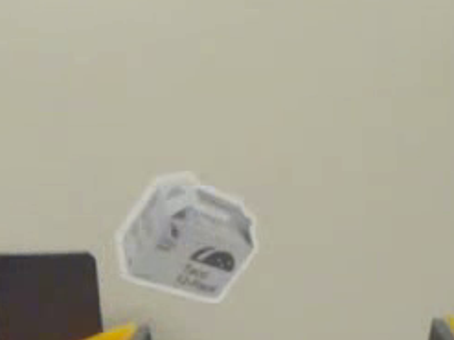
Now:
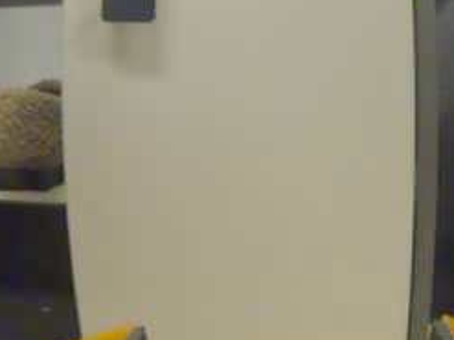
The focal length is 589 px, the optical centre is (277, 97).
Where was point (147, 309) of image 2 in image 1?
out of view
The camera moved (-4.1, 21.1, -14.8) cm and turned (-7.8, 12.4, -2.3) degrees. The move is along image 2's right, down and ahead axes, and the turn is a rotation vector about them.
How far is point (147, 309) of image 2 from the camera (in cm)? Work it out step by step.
In image 1: out of view, so can't triangulate
Depth by eye ≈ 39.7 cm
